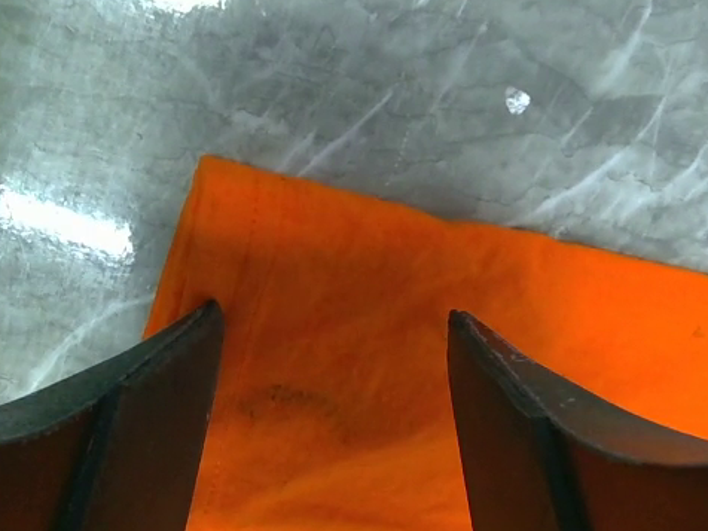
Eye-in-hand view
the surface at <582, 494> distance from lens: 2.5 inches
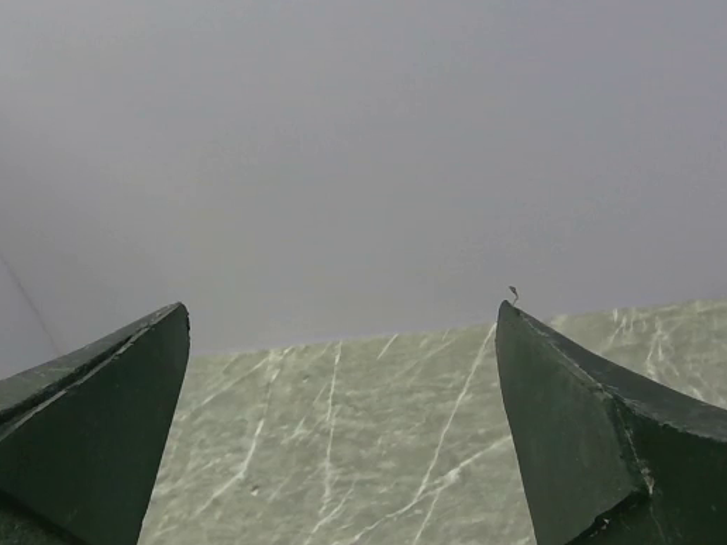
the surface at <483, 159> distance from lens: 27.7 inches
